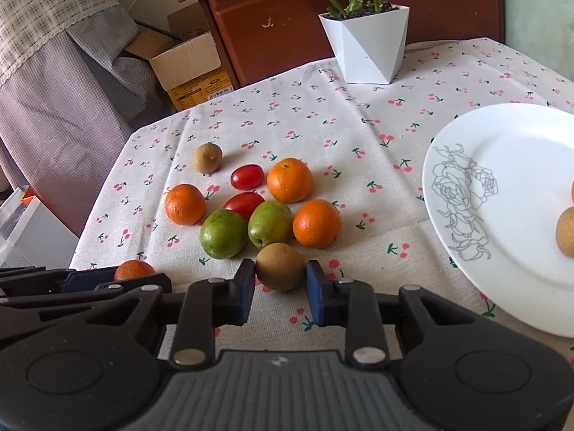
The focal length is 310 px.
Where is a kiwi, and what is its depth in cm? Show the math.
Location: (206, 157)
Edge pixels: (207, 143), (207, 174)
Size in the image = 174 - 143 = 31 px
Physical size ≈ 2.8 cm
Depth = focal length × physical size / size in the image = 310 × 2.8 / 31 = 28.0 cm
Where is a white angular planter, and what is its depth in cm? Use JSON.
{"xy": [368, 46], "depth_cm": 28.5}
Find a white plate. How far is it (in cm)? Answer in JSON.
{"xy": [500, 170], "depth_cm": 17.4}
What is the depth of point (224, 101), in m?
0.390
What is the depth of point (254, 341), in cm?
15.0
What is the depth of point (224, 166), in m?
0.277
